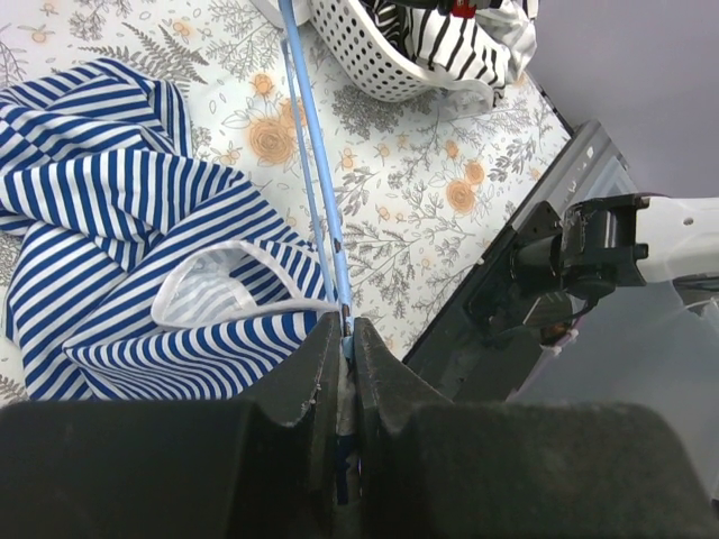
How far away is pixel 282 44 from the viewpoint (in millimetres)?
421

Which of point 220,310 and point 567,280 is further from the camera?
point 567,280

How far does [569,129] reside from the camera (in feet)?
2.08

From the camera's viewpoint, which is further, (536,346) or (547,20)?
(547,20)

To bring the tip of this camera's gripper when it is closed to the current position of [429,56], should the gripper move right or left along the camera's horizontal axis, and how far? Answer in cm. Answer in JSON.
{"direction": "right", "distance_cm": 6.8}

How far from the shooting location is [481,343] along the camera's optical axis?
0.47 meters

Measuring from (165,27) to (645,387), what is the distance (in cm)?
70.3

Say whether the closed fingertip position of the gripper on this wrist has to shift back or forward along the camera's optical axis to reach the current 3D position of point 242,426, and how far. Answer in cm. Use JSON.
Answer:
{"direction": "back", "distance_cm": 11.0}

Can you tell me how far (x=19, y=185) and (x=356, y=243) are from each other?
263 mm

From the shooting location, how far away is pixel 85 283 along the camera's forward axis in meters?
0.29

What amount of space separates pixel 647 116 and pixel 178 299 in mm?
641

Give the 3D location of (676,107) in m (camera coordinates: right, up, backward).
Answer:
(0.422, 0.215, -0.563)

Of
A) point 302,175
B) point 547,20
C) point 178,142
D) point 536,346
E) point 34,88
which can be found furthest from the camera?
point 547,20

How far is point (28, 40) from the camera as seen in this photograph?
32.7cm

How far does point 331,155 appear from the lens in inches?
16.89

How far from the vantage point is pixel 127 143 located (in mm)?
294

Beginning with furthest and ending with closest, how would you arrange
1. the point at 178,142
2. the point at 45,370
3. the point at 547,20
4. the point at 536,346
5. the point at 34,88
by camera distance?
the point at 547,20
the point at 536,346
the point at 178,142
the point at 34,88
the point at 45,370

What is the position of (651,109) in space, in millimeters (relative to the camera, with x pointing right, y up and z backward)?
(403, 220, -584)

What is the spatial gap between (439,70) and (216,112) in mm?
197

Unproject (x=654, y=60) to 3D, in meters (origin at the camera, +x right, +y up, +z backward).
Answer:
(0.378, 0.266, -0.541)

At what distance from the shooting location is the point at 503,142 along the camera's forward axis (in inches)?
21.47

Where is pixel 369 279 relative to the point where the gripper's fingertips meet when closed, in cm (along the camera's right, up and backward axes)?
(1.9, 1.3, -27.4)

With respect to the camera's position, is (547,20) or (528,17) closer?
(528,17)

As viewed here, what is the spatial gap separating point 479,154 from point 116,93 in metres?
0.38

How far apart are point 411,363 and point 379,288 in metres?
0.08

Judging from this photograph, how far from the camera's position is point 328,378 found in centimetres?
9.7

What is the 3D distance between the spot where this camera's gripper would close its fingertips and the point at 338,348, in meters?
0.03
